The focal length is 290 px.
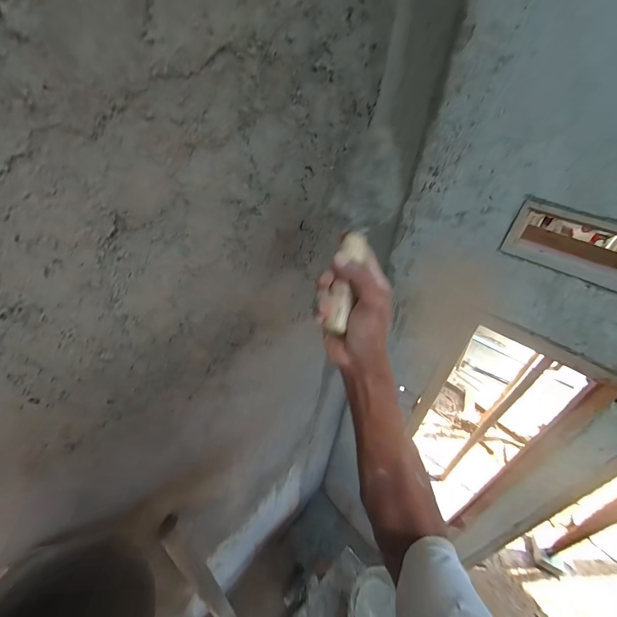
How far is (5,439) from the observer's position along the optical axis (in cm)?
42.1

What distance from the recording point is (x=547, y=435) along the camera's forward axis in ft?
3.720

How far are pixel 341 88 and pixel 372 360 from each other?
0.540 meters

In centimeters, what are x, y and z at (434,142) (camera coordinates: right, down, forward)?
(37.9, -50.0, 88.5)

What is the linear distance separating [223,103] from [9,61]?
22.8 centimetres

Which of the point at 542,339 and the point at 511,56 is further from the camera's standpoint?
the point at 542,339

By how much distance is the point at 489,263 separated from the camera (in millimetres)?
922

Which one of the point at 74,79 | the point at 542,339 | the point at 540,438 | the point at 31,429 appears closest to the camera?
the point at 74,79

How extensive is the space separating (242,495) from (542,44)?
167.7cm

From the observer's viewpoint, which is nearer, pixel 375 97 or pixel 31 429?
pixel 31 429

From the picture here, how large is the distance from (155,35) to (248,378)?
2.262ft

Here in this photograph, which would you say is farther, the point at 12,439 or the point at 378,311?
the point at 12,439

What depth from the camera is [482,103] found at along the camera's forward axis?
781 millimetres

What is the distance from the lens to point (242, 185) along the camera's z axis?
1.636 feet

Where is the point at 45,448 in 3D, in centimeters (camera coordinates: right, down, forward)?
(-42.3, 22.6, 47.3)

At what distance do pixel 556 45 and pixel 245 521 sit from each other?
1.963 m

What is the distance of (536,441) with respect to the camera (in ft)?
3.914

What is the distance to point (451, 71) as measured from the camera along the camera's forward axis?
796 mm

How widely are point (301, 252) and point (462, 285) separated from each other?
62.9 centimetres

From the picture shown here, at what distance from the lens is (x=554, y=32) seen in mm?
643

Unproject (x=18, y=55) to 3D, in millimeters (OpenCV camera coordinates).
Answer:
(-264, -231, 267)

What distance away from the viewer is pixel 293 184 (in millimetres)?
591

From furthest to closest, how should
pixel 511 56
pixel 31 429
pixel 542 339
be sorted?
pixel 542 339, pixel 511 56, pixel 31 429
